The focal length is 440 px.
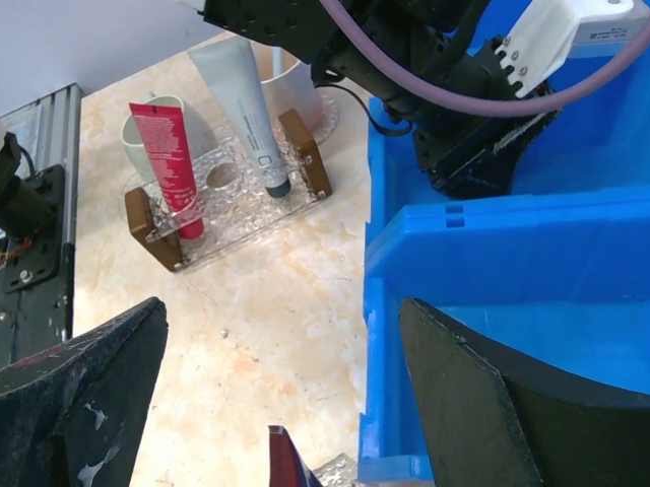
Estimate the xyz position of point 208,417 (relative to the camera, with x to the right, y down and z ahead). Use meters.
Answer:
(-0.098, 0.147, 0.362)

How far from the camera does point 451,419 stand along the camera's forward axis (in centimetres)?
10.6

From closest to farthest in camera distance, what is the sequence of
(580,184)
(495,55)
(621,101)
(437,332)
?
(437,332) → (495,55) → (621,101) → (580,184)

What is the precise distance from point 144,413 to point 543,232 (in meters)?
0.245

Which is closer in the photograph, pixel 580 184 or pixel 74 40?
pixel 580 184

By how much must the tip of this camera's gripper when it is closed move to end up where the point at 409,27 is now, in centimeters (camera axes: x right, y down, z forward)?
(6.4, -15.2, 12.0)

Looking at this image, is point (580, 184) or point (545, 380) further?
point (580, 184)

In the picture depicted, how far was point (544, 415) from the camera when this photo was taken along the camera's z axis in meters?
0.068

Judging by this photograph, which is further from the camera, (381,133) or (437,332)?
(381,133)

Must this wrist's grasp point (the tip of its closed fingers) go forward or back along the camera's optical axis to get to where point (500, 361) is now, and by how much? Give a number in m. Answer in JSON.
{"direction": "back", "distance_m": 0.057}

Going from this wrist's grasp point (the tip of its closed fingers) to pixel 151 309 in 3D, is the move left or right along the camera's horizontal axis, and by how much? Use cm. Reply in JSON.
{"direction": "left", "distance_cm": 3.8}

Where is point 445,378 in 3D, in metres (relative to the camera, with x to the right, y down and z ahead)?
(0.029, 0.033, 0.110)

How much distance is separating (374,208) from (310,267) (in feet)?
0.297

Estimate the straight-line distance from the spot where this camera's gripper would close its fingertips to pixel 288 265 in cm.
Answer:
27.8

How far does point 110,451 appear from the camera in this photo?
0.321ft

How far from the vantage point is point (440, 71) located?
0.274 m

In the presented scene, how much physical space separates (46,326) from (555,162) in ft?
1.765

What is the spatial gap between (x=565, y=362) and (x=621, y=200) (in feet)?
0.419

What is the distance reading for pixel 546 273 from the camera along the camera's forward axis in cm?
31.1

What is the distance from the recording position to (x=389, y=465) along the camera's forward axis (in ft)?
0.781

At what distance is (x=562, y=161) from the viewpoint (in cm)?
41.1

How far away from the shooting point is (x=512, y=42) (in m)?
0.301

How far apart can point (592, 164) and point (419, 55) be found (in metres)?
0.227

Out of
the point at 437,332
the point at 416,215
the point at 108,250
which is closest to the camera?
the point at 437,332

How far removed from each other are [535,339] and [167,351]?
0.316m

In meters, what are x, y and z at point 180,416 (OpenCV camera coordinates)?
(-0.125, 0.149, 0.368)

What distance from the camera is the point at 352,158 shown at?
0.482m
